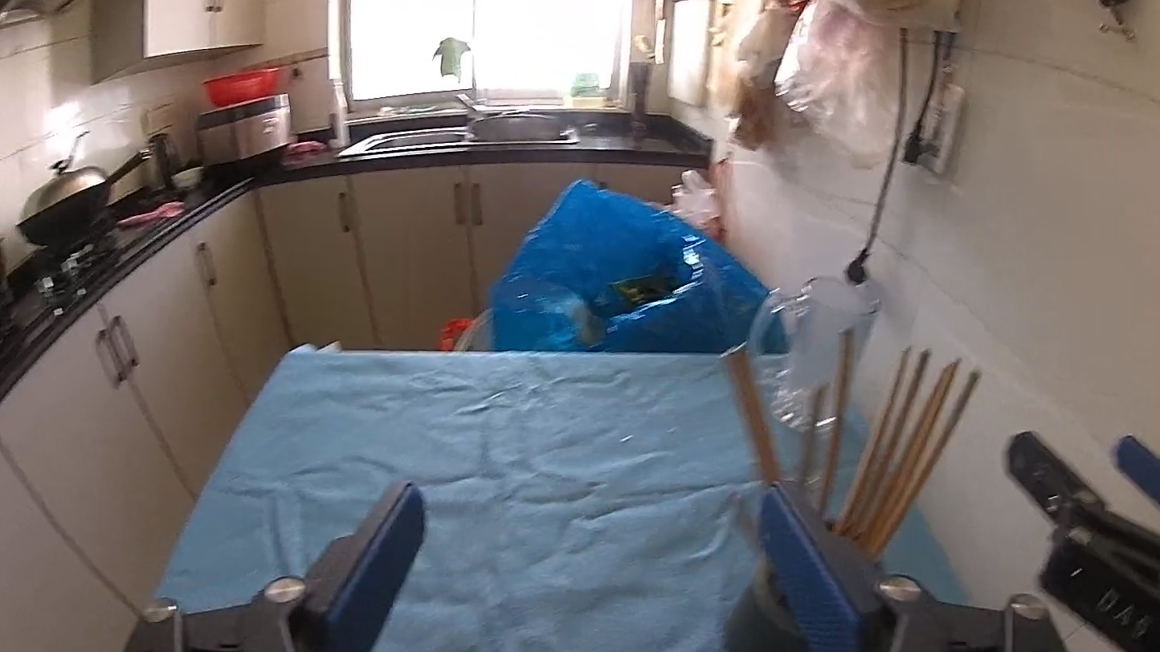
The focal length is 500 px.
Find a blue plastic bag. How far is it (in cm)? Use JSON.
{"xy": [614, 275], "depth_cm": 84.5}
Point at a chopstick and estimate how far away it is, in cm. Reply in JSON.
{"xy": [846, 336], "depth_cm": 26.9}
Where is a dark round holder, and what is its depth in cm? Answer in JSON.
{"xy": [765, 645], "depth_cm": 25.2}
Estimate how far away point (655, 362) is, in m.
0.590
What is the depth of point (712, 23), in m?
1.159
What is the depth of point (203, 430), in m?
1.033
